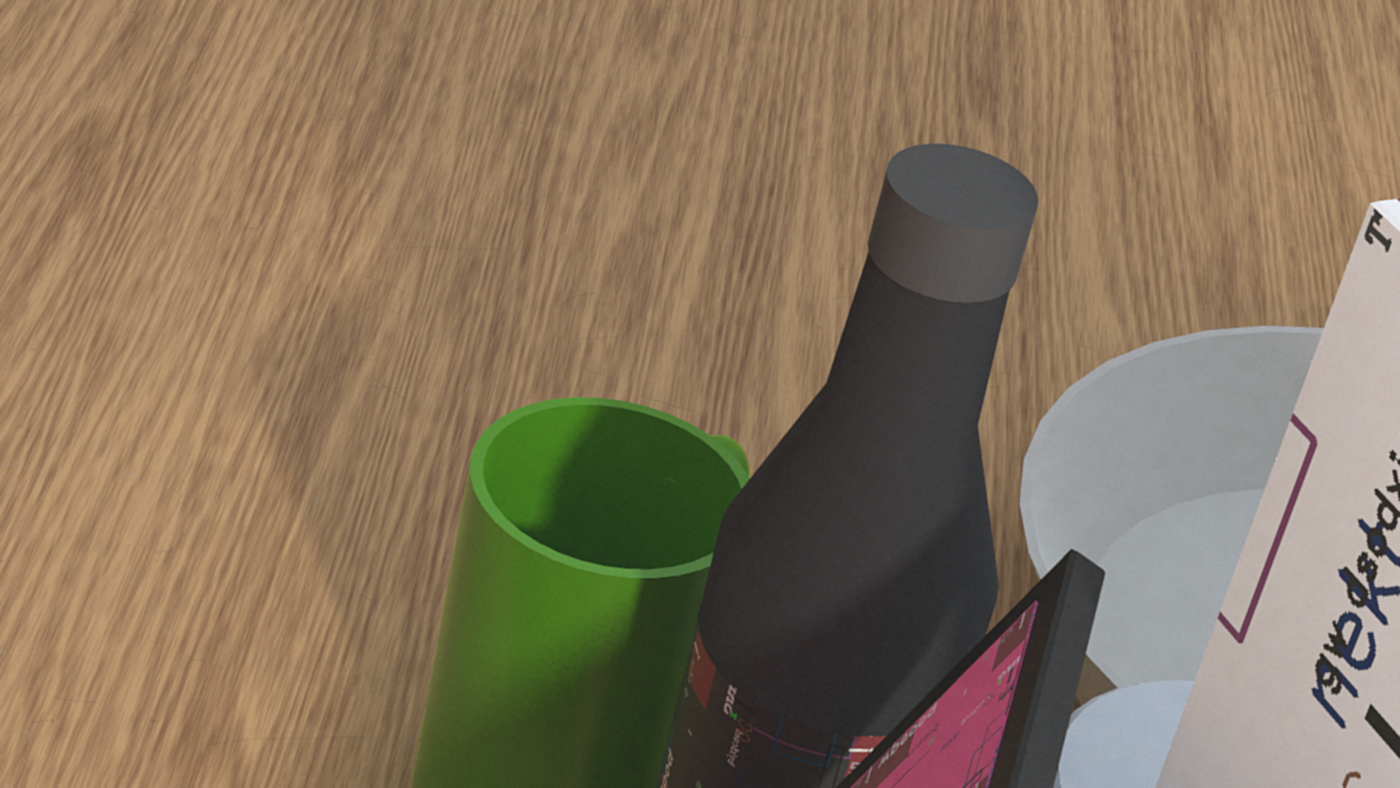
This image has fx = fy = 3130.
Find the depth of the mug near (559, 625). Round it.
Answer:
71 cm
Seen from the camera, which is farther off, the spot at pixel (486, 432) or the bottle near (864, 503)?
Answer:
The spot at pixel (486, 432)
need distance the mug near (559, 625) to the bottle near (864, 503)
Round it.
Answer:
11 cm
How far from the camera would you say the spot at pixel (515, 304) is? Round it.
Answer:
96 cm
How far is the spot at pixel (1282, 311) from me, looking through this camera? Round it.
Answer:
104 cm
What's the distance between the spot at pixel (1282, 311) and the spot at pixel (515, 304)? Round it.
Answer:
26 cm
